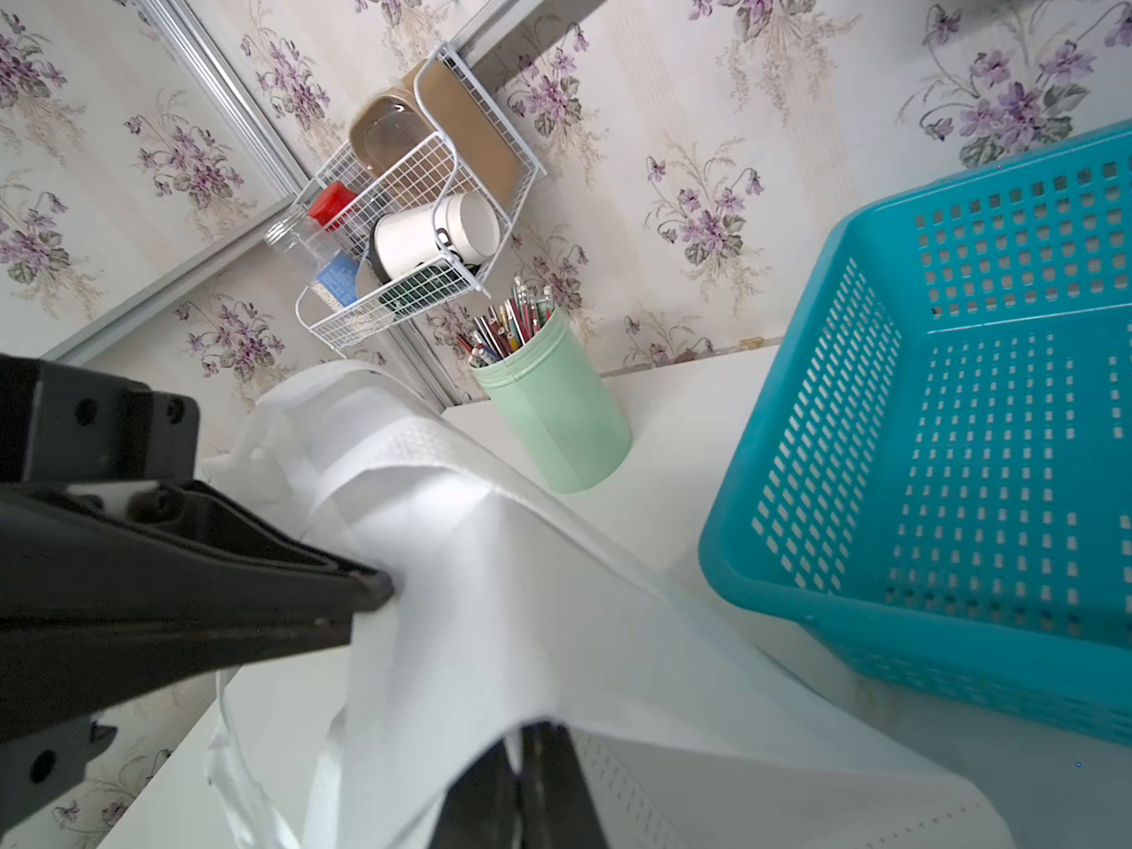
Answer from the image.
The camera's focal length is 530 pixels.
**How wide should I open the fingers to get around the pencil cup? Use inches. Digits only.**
3.8

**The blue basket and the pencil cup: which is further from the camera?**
pencil cup

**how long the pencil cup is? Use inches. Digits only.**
5.9

